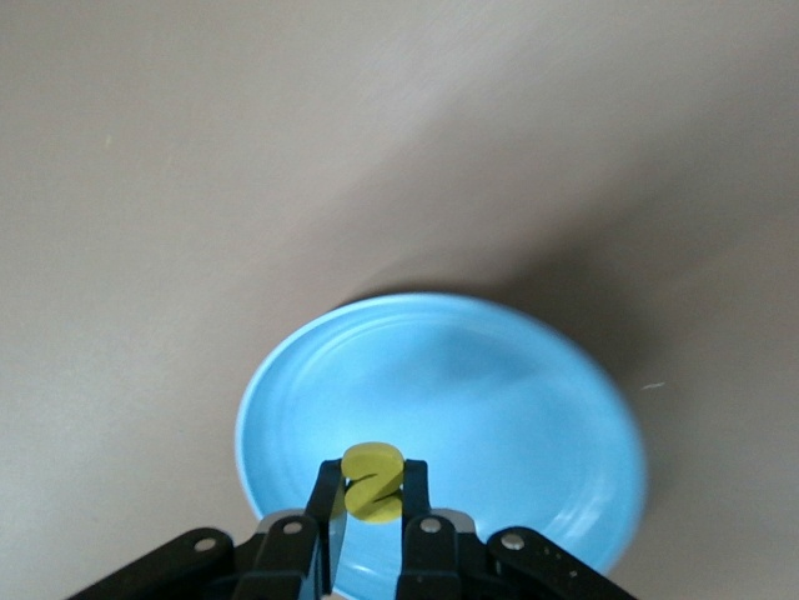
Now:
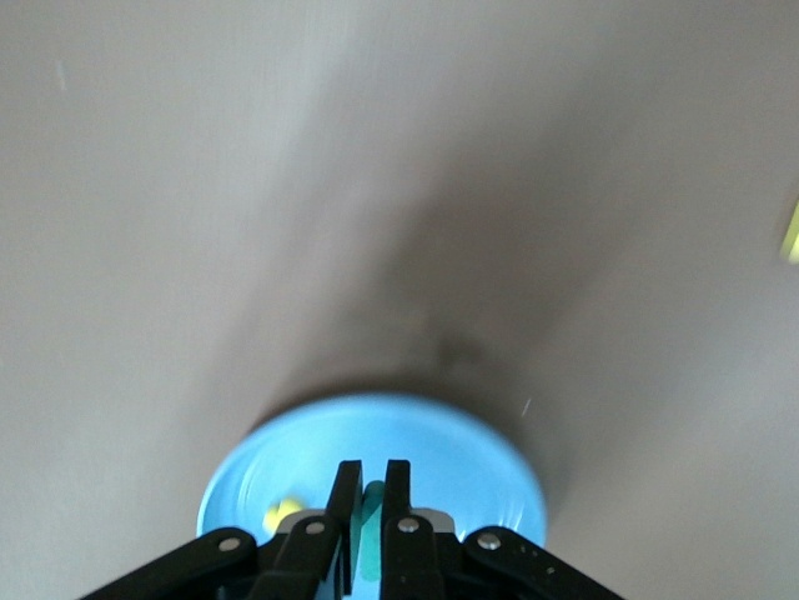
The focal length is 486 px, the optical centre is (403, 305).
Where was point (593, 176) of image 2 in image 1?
out of view
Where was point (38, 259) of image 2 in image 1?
[184, 28]
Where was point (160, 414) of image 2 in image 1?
[248, 256]
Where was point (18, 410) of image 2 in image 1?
[103, 202]
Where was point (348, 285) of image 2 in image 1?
[519, 166]
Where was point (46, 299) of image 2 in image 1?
[176, 79]
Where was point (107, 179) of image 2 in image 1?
out of view
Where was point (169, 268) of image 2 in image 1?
[322, 81]
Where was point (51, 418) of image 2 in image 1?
[134, 222]
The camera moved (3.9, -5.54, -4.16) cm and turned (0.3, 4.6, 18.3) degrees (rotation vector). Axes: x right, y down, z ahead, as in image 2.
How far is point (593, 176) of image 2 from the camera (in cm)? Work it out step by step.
Match in image 1: out of view, so can't triangulate
Depth ≈ 22.6 cm
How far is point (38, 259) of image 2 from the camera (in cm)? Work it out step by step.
Match in image 1: (184, 28)
Lens distortion: small
Corrected for the turn = (184, 28) rotated by (-0.3, -4.6, -18.3) degrees = (56, 111)
Shift in y = 111 - 259 = -148 px
Pixels from centre = 111 - 305 = -194 px
Depth = (focal length * move down - pixels from centre * move ahead) / shift = (486 * (-5.54) - (-194) * (-4.16)) / (-148) = (-2692.44 - 807.04) / (-148) = -3499.48 / (-148) = 23.6 cm
